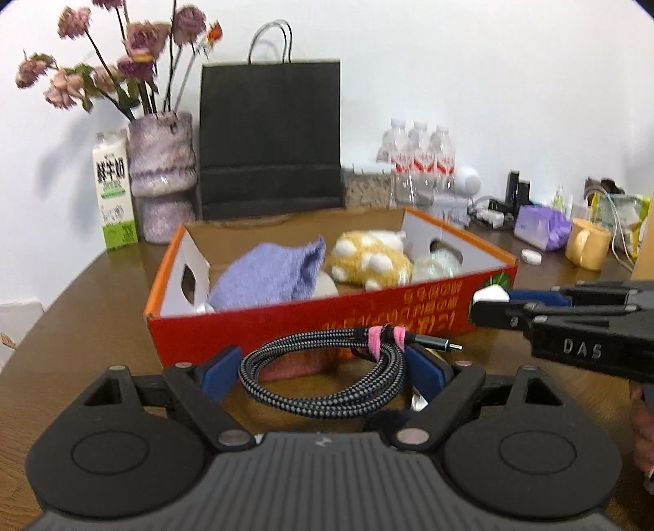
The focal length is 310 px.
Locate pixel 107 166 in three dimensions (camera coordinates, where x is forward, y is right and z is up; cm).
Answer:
(44.8, -41.4, 20.5)

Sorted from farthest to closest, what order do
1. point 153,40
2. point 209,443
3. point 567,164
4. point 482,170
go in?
point 567,164 > point 482,170 > point 153,40 > point 209,443

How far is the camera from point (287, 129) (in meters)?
0.499

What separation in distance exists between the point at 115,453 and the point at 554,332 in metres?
0.171

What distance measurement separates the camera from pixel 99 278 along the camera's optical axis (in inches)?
15.31

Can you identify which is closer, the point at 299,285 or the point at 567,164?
the point at 299,285

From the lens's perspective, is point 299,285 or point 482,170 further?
point 482,170

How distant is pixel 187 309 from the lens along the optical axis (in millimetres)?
247

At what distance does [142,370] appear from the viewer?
225 mm

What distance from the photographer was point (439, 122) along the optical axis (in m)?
0.661

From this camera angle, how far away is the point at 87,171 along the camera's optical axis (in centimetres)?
51.6

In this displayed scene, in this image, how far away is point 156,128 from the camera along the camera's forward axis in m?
0.428

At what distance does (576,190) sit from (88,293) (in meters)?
1.478

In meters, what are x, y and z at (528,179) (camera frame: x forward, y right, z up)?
(0.791, 0.658, 0.302)

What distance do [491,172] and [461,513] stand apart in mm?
912

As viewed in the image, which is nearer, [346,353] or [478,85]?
[346,353]

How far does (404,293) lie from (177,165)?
0.460 metres

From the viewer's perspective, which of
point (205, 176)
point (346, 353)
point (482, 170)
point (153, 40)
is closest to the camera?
point (346, 353)

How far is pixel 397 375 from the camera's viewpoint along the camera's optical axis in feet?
0.430

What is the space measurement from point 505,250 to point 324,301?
0.469 metres

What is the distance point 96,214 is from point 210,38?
0.487 meters

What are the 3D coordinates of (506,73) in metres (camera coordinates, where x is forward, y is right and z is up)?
(0.627, 0.528, 0.581)

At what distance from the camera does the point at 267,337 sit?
20.1 centimetres
